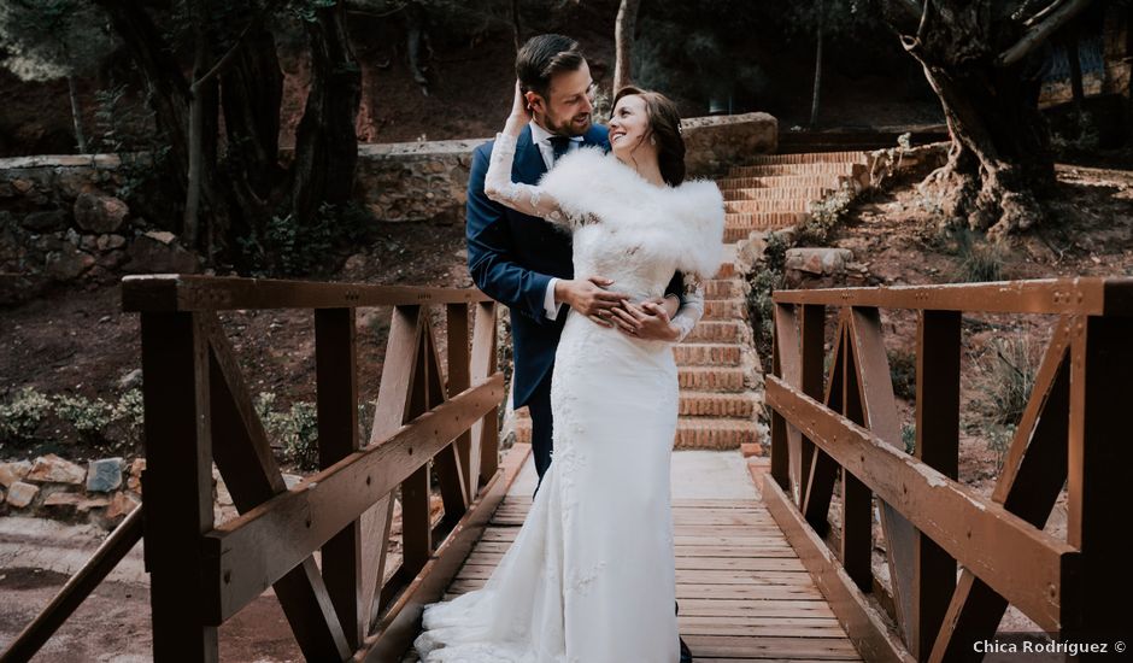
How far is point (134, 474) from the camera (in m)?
6.723
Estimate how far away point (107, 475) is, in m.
6.684
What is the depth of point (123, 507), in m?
6.602
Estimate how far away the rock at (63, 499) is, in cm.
664.8
